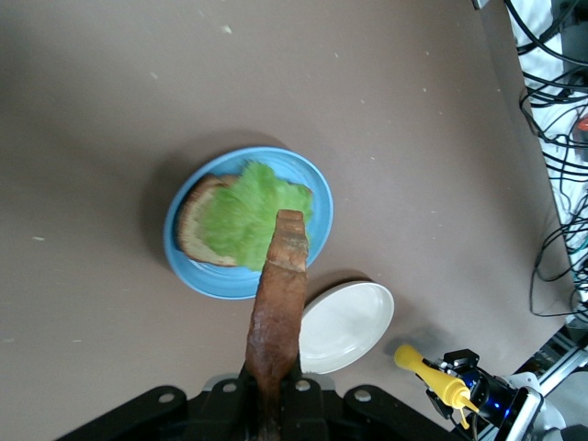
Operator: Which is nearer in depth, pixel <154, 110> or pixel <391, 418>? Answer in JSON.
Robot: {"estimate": "pixel <391, 418>"}
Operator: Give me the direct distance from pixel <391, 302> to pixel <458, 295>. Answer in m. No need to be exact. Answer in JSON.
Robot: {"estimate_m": 0.23}
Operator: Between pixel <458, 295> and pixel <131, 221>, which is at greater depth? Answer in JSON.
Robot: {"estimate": "pixel <458, 295>"}
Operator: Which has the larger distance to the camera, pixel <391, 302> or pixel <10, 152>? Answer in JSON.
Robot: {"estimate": "pixel <391, 302>"}
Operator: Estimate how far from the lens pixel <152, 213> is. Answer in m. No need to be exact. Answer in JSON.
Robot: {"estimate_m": 0.37}
